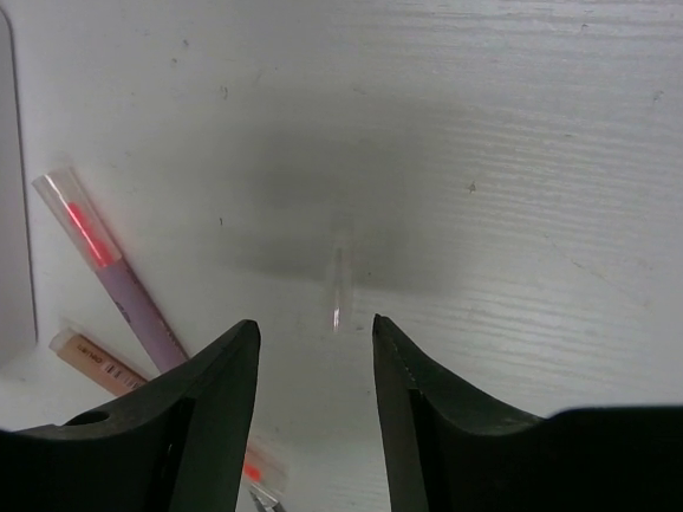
(1) Tell me if the point at (540, 250) is nearer to the camera than 20 centimetres.
Solution: Yes
(2) Determine whether the point at (633, 88) is positioned farther from the camera than the point at (616, 289).
Solution: No
(3) In three-dimensional space, how far apart are the point at (540, 250) and the point at (633, 88)? Write numbers in words.
Solution: Five centimetres
(4) Give me the depth of the point at (53, 114). Write numbers in words.
Solution: Sixteen centimetres
(5) Measure how far the point at (612, 90) and the point at (260, 159) are from each other. Write numbers in words.
Solution: Eleven centimetres
(6) For the point at (612, 90) and the point at (216, 121), whose distance to the camera is larger?
Solution: The point at (216, 121)
